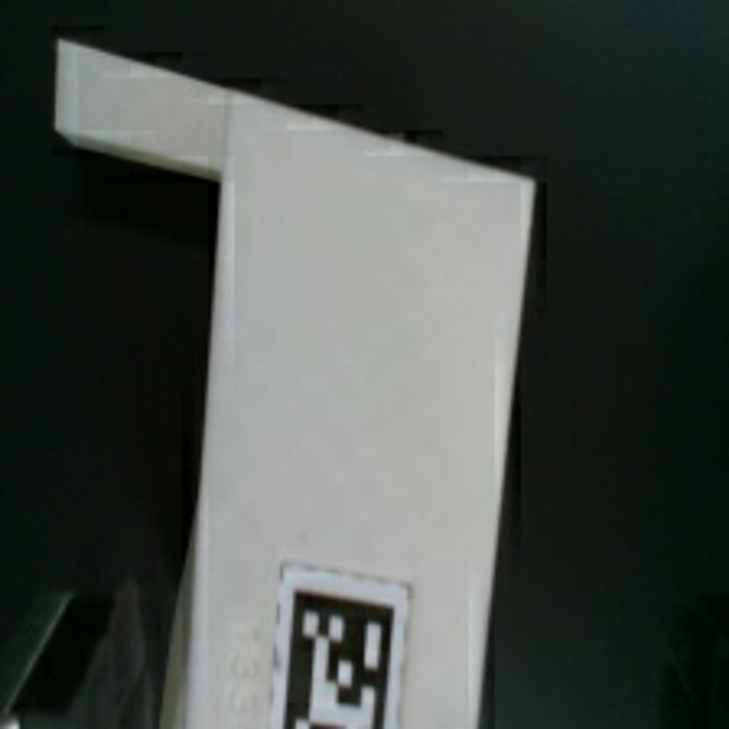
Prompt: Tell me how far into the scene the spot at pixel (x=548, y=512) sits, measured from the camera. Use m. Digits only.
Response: 0.312

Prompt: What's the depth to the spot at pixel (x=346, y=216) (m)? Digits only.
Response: 0.096

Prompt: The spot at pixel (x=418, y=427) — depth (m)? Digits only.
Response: 0.099

